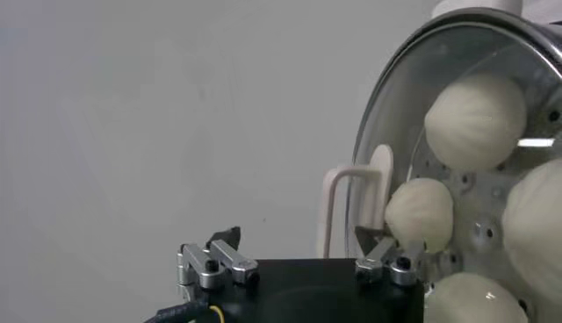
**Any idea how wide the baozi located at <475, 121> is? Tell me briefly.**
6.4 cm wide.

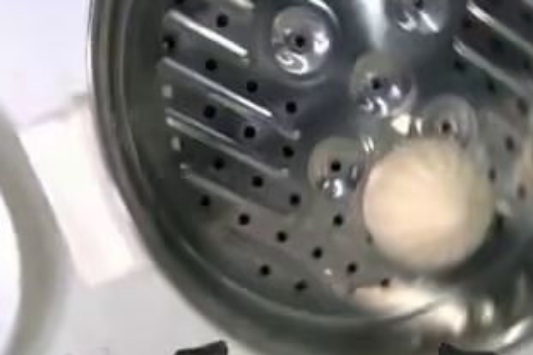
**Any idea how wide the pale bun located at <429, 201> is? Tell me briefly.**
7.0 cm wide.

